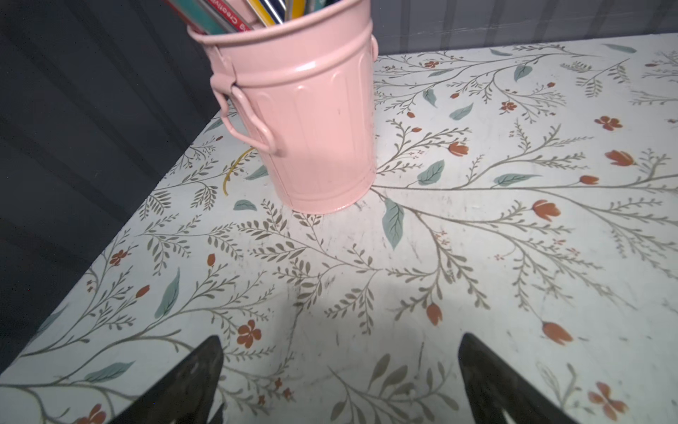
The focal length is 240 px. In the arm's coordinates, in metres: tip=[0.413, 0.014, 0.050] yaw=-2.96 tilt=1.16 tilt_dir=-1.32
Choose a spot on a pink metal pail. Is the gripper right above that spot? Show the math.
Pink metal pail: pixel (315, 121)
Spot straight below the gripper: (349, 366)
Offset right in the image: about -0.005 m
Offset up in the image: about 0.095 m
Image right, in the arm's axes = (cos(yaw), sin(yaw)) = (cos(-2.96), sin(-2.96)) = (-0.984, -0.181)
Image up, in the arm's axes = (-sin(yaw), cos(yaw)) = (0.181, -0.984)
Move = offset right * image right + offset up * image up = -0.005 * (-0.984, -0.181) + 0.095 * (0.181, -0.984) = (0.022, -0.093) m
New position = tip + move = (0.413, 0.014) + (0.022, -0.093) = (0.435, -0.079) m
Length of the move = sqrt(0.022^2 + (-0.093)^2) = 0.096 m
Lined up (within 0.02 m)? 0.096 >= 0.02, so no
